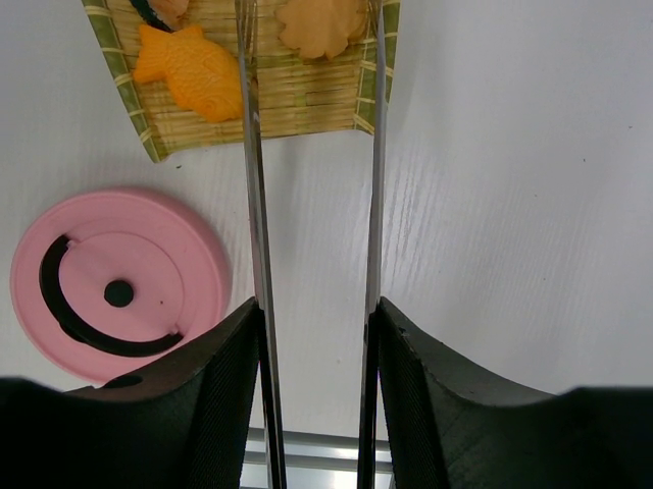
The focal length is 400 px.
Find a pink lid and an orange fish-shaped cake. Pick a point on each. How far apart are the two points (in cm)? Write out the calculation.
Pink lid: at (120, 277), depth ≈ 23.6 cm
Orange fish-shaped cake: at (198, 68), depth ≈ 19.3 cm
Difference in the image plane ≈ 12.1 cm
Depth difference = 23.6 - 19.3 = 4.3 cm
Total distance = √(difference in the image plane² + depth difference²) = √(12.1² + 4.3²) = 12.8 cm
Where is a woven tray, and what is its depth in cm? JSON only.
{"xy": [320, 96], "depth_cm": 21.4}
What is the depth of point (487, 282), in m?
0.27
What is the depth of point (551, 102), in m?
0.25
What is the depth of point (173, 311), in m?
0.24
